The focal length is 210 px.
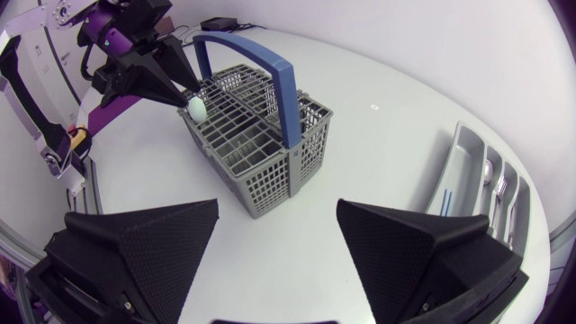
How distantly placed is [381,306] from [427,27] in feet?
2.22

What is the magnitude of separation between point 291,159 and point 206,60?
221 millimetres

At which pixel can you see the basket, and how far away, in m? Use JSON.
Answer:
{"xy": [271, 175], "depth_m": 0.233}

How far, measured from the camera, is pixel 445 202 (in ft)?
0.88

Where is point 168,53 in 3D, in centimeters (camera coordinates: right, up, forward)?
(-14.6, 12.9, 21.8)

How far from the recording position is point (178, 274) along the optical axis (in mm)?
61

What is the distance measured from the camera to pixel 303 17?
2.324ft

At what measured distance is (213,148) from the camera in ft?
0.78

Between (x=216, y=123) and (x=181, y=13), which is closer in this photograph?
(x=216, y=123)

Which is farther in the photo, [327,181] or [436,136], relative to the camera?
[436,136]

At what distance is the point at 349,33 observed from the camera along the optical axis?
24.46 inches

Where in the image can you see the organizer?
[459,171]

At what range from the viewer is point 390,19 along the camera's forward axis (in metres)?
0.48

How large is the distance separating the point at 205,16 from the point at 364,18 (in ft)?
3.90

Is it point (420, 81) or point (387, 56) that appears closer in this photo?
point (420, 81)

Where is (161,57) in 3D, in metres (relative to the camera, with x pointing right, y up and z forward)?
(-0.160, 0.128, 0.222)

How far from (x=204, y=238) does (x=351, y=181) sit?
0.28 metres

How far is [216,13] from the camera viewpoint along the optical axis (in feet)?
3.55

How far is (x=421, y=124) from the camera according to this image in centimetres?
39.3
